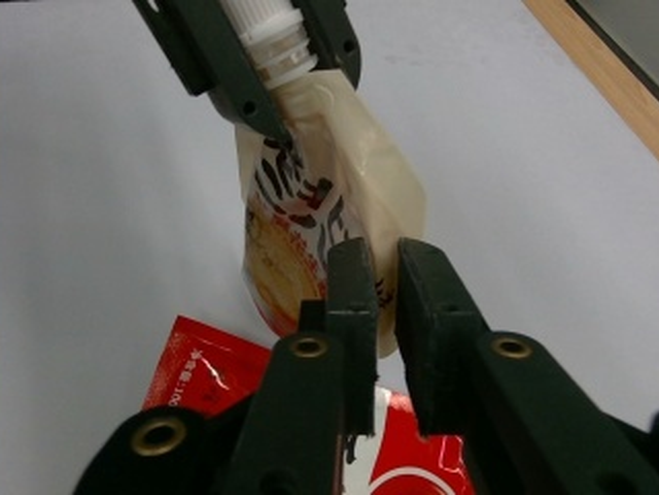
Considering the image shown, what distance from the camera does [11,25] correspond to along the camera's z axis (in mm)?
369

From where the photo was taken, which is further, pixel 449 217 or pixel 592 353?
pixel 449 217

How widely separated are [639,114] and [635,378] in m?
0.29

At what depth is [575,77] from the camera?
0.41 m

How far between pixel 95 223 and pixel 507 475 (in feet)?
0.95

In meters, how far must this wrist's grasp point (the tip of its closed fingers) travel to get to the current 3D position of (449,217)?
0.22

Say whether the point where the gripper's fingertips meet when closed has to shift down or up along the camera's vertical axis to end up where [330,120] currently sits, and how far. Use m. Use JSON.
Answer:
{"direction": "up", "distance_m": 0.031}

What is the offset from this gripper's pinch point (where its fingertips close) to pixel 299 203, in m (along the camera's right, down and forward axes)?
(-0.020, -0.017, 0.000)

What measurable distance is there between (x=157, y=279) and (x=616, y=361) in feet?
0.95

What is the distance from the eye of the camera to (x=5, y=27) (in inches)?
14.41

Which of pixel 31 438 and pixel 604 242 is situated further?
pixel 604 242

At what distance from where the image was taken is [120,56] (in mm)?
364

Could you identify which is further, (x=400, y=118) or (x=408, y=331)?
(x=400, y=118)

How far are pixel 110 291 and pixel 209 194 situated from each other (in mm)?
88

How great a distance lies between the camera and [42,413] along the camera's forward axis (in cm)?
22.9

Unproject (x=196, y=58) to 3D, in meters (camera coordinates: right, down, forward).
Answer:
(-0.030, -0.043, 0.102)

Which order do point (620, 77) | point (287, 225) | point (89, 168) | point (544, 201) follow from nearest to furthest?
point (287, 225), point (89, 168), point (544, 201), point (620, 77)

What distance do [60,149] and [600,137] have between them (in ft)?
1.39

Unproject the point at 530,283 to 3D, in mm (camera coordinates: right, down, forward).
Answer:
(135, 24, 296)

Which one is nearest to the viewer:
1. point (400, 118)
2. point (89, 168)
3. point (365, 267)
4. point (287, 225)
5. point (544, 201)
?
point (365, 267)

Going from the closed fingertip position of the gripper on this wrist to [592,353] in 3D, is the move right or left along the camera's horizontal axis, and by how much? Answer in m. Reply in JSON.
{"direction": "right", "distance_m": 0.153}

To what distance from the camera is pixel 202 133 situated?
33.3cm

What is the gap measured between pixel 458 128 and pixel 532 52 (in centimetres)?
14.4

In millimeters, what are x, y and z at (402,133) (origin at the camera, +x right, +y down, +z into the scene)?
(58, -91, 354)

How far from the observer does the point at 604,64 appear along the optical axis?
46.0 cm

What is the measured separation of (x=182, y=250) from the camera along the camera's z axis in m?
0.28

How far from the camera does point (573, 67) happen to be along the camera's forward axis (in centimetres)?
42.2
